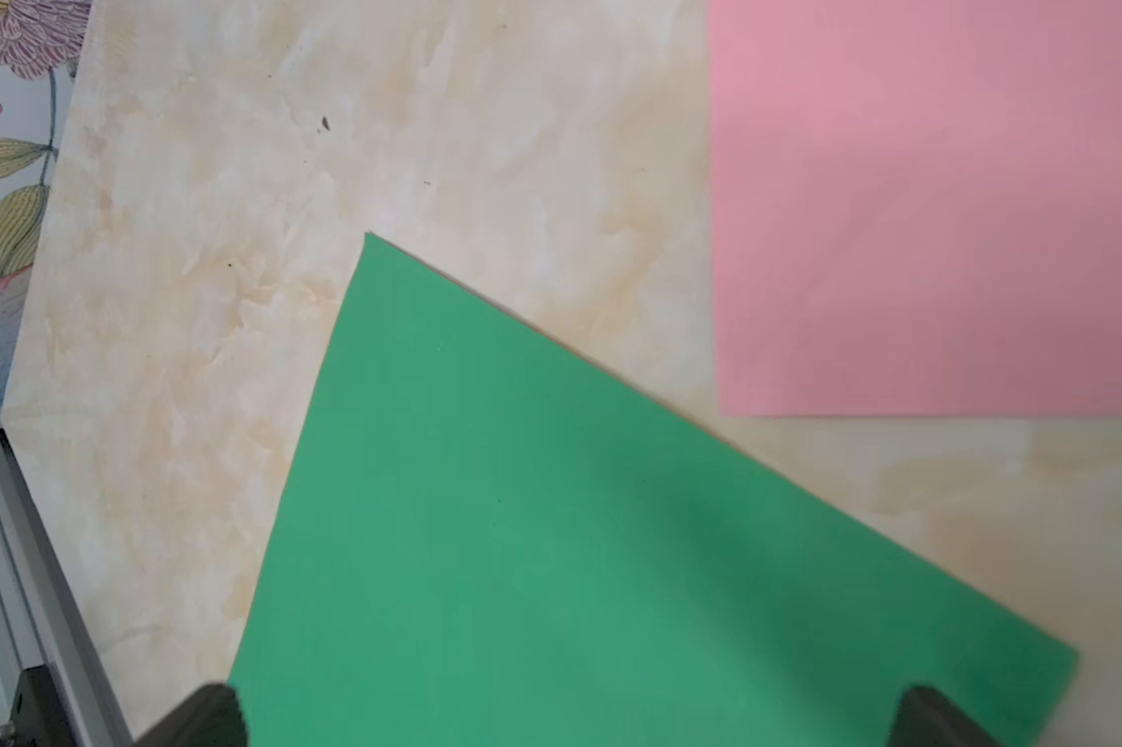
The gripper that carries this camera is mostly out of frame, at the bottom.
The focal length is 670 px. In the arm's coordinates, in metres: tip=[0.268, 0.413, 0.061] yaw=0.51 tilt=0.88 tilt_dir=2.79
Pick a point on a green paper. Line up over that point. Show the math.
Green paper: at (579, 661)
Going straight down, the gripper lands at: (694, 674)
Gap right in the image ≈ -0.027 m
Gap up in the image ≈ -0.002 m
Image right, in the arm's axes = (cos(yaw), sin(yaw)) = (cos(0.51), sin(0.51)) = (0.873, 0.488)
Image up, in the arm's axes = (-sin(yaw), cos(yaw)) = (-0.488, 0.873)
Move = gap right * image right + gap up * image up = -0.027 * (0.873, 0.488) + (-0.002) * (-0.488, 0.873) = (-0.023, -0.015) m
Goal = tip + move = (0.268, 0.413) + (-0.023, -0.015) = (0.245, 0.398) m
Length of the move = sqrt((-0.023)^2 + (-0.015)^2) = 0.027 m
Lined up to begin with (within 0.02 m)? 0.027 >= 0.02, so no
